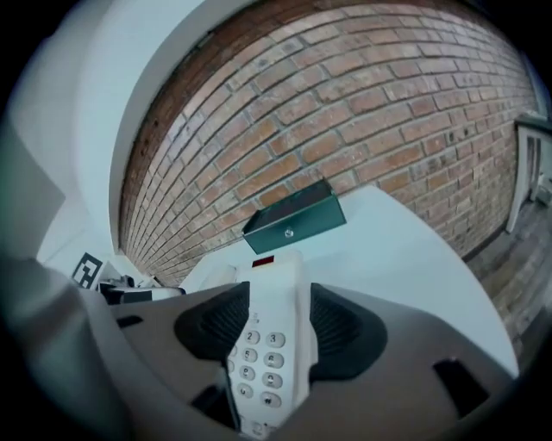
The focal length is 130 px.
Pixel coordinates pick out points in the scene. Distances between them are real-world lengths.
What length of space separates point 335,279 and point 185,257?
90.1 centimetres

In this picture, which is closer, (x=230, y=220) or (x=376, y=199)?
(x=376, y=199)

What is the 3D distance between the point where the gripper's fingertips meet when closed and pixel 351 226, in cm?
21.6

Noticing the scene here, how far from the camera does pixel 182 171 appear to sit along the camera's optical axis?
1.443 ft

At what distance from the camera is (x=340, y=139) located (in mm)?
296

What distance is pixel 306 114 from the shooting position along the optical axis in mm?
283

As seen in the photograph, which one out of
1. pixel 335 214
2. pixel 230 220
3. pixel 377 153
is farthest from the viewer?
pixel 230 220

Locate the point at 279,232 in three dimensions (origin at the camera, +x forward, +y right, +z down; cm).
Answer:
(30.0, 0.3, 2.6)

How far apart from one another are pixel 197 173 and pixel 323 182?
44.6cm

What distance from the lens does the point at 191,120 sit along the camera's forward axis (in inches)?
13.17

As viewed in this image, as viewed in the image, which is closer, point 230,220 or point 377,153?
point 377,153

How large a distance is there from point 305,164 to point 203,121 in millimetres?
362

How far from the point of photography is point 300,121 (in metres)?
0.295

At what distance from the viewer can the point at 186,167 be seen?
0.427m

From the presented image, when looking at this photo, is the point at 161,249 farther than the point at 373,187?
Yes

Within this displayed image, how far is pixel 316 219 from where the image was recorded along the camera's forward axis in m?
0.266

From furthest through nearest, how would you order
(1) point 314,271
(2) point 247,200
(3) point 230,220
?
1. (3) point 230,220
2. (2) point 247,200
3. (1) point 314,271

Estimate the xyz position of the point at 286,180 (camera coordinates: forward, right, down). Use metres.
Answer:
(0.382, 0.027, -0.122)

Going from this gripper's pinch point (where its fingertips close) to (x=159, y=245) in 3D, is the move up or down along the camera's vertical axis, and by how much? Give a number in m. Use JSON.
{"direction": "down", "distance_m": 0.139}

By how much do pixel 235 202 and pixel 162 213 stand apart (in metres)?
0.511

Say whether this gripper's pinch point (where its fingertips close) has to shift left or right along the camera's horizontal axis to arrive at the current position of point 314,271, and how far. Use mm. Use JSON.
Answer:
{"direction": "right", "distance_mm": 71}

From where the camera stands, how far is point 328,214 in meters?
0.256

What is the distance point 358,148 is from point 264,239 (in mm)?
352

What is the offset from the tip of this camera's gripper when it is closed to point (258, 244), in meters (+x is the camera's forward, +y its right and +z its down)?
(0.225, -0.043, 0.008)

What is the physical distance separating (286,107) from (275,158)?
0.147m

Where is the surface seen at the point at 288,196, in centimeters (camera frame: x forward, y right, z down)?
(39.6, 3.3, -7.4)

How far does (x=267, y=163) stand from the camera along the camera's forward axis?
0.368 m
